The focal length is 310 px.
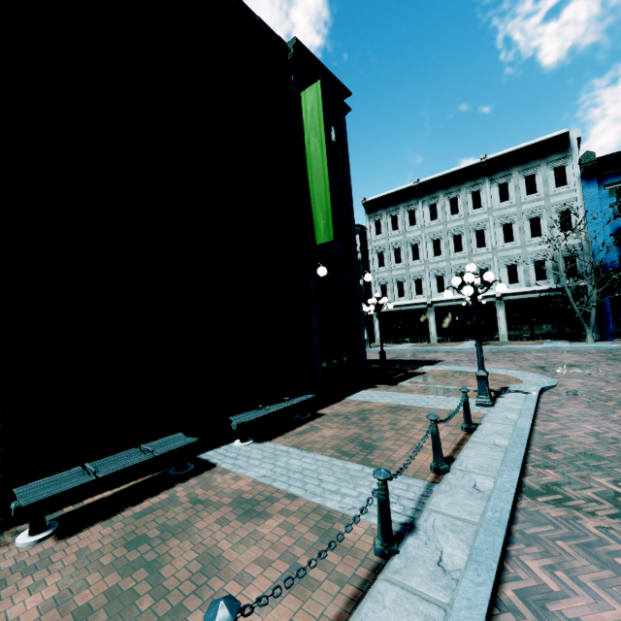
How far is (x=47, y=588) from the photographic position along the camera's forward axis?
3.21m

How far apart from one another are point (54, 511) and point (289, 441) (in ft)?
13.0

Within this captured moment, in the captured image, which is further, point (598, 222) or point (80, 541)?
point (598, 222)

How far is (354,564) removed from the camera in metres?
3.19

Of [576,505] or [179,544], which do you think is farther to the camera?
[576,505]

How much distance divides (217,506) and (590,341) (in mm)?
22321

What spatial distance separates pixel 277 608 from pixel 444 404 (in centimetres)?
690

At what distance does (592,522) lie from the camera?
3678mm

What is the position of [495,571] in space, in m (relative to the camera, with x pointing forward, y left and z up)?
(2.93, -1.75, -2.46)

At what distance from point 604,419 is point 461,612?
6.73m

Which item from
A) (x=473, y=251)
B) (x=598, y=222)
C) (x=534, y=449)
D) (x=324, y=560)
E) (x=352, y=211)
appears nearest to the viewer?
(x=324, y=560)

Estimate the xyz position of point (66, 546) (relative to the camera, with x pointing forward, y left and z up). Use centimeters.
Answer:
(385, 302, -293)

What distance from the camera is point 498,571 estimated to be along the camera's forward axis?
2.99 metres

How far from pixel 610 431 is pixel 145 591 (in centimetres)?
823

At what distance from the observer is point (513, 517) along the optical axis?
12.7 feet

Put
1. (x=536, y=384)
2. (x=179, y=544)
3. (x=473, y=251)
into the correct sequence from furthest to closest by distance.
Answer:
(x=473, y=251) → (x=536, y=384) → (x=179, y=544)

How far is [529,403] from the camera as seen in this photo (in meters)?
7.88

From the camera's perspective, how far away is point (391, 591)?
2812 millimetres

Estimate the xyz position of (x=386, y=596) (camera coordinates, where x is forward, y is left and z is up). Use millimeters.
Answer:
(2768, -679, -2547)

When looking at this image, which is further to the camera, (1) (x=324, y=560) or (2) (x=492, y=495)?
(2) (x=492, y=495)

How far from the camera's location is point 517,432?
6.11m

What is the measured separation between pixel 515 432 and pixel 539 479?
62.1 inches

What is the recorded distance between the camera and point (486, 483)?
4422 millimetres
